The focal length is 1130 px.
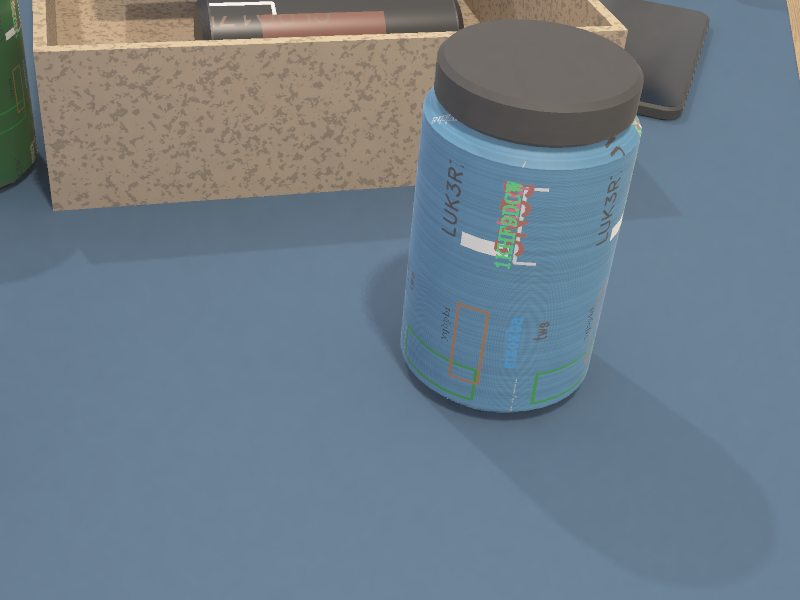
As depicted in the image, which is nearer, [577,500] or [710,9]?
[577,500]

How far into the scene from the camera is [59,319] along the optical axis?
43.8cm

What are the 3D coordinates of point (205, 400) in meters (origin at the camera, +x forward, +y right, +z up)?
(0.408, -0.070, -0.036)

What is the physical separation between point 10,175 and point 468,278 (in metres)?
0.239

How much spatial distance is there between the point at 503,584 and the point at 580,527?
0.037m

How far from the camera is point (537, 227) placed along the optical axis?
14.14 inches

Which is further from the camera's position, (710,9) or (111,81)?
(710,9)

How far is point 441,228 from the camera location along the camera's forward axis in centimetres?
37.5

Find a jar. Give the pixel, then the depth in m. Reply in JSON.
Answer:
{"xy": [517, 210], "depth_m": 0.356}

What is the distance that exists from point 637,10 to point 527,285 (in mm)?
401

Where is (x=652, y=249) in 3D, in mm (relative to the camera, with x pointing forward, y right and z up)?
(510, 113, 23)

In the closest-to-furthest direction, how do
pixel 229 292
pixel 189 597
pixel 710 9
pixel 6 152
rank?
pixel 189 597 < pixel 229 292 < pixel 6 152 < pixel 710 9

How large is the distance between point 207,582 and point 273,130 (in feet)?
0.742

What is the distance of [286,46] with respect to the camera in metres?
0.480

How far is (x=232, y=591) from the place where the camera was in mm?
341

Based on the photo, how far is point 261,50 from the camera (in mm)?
478

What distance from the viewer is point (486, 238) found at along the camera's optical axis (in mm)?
365

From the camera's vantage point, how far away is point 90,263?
1.539ft
